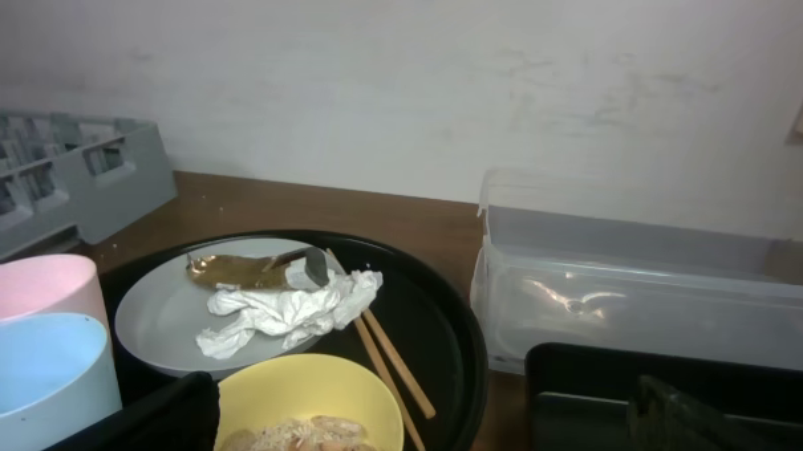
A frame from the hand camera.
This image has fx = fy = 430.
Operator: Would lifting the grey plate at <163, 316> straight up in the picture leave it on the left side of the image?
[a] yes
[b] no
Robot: [a]
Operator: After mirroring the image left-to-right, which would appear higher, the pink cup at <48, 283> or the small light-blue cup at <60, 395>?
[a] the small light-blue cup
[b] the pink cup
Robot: [b]
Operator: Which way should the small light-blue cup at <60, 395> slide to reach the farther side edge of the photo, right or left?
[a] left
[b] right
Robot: [b]
